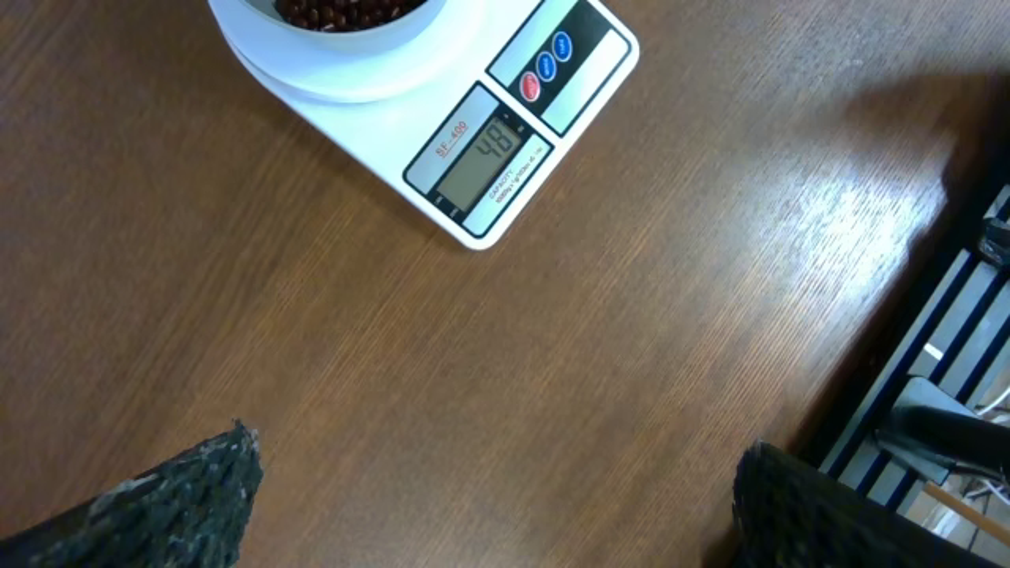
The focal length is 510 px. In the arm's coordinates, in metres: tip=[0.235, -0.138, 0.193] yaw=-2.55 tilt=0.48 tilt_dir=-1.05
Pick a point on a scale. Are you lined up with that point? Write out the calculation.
Scale: pixel (461, 109)
Going straight down, the gripper lands at: (491, 351)
Offset right in the picture: about -0.018 m
Offset up in the picture: about 0.133 m
Picture right, in the arm's axes = (cos(yaw), sin(yaw)) = (cos(-2.55), sin(-2.55)) = (-0.830, -0.558)
Picture up, in the arm's axes = (-sin(yaw), cos(yaw)) = (0.558, -0.830)
Move = offset right * picture right + offset up * picture up = -0.018 * (-0.830, -0.558) + 0.133 * (0.558, -0.830) = (0.089, -0.100) m
Target = tip + move = (0.235, -0.138) + (0.089, -0.100) = (0.324, -0.238) m
Length of the move = sqrt(0.089^2 + (-0.100)^2) = 0.134 m
Lined up (within 0.02 m)? 0.134 >= 0.02, so no
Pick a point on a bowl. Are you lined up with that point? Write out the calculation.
Bowl: pixel (387, 37)
Going straight down, the gripper lands at: (491, 351)
Offset right in the picture: about -0.049 m
Offset up in the picture: about 0.149 m
Picture right, in the arm's axes = (cos(yaw), sin(yaw)) = (cos(-2.55), sin(-2.55)) = (-0.830, -0.558)
Picture up, in the arm's axes = (-sin(yaw), cos(yaw)) = (0.558, -0.830)
Move = offset right * picture right + offset up * picture up = -0.049 * (-0.830, -0.558) + 0.149 * (0.558, -0.830) = (0.124, -0.096) m
Target = tip + move = (0.235, -0.138) + (0.124, -0.096) = (0.359, -0.234) m
Length of the move = sqrt(0.124^2 + (-0.096)^2) = 0.157 m
Lined up (within 0.02 m)? 0.157 >= 0.02, so no
